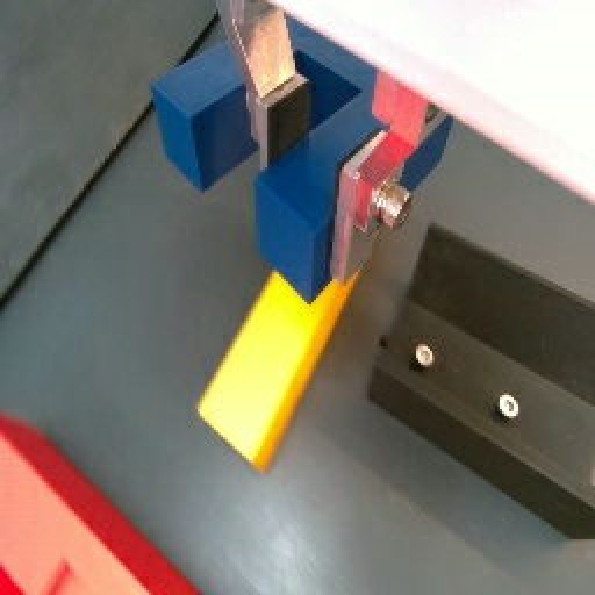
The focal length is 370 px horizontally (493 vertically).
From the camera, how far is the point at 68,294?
28.6 centimetres

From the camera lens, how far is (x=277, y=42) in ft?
0.437

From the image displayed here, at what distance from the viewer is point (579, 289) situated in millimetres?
240

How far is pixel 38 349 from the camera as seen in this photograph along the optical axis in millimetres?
270

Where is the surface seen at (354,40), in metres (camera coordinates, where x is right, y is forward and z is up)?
(0.014, 0.080, 0.043)

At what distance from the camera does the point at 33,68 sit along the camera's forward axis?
11.45 inches

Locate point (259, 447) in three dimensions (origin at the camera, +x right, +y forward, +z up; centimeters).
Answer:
(-1.7, 19.2, -5.8)

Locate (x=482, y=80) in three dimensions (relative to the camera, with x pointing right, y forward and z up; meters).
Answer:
(0.034, 0.064, 0.029)

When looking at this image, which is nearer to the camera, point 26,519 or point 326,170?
point 326,170

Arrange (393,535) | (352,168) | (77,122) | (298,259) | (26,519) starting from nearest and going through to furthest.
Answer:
(352,168) < (298,259) < (26,519) < (393,535) < (77,122)

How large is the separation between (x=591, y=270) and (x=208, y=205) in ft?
0.922

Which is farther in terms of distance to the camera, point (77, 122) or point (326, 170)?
point (77, 122)

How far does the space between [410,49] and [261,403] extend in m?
0.155

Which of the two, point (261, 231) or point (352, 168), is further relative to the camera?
point (261, 231)

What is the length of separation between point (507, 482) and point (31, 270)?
35.8 cm

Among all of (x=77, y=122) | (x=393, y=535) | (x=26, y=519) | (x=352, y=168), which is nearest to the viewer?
(x=352, y=168)

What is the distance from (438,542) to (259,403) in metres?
0.114

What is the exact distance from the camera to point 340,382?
23.6cm

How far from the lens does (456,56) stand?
65 mm

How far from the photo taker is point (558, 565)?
189 mm

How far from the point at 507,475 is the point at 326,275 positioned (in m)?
0.126

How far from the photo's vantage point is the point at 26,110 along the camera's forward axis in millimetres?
289

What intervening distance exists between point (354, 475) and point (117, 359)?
0.573 ft
